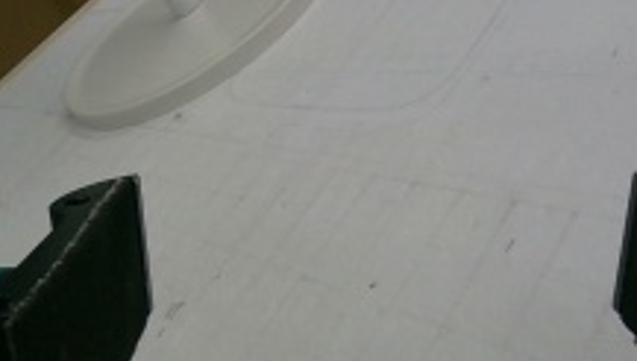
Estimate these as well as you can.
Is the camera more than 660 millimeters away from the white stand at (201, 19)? no
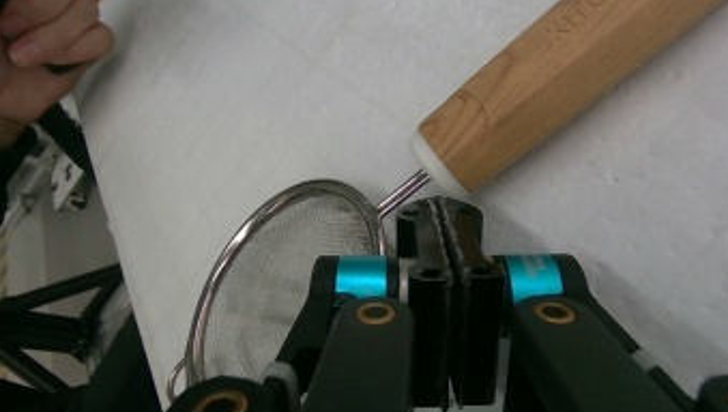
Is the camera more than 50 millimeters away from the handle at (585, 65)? yes
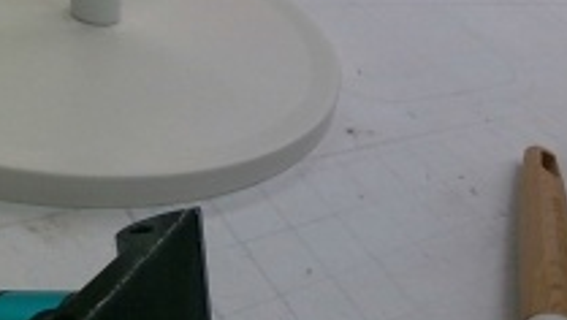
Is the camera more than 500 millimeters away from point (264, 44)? no
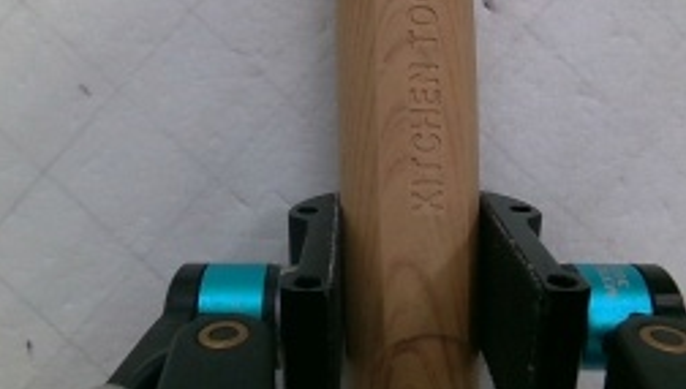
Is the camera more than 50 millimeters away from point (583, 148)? yes
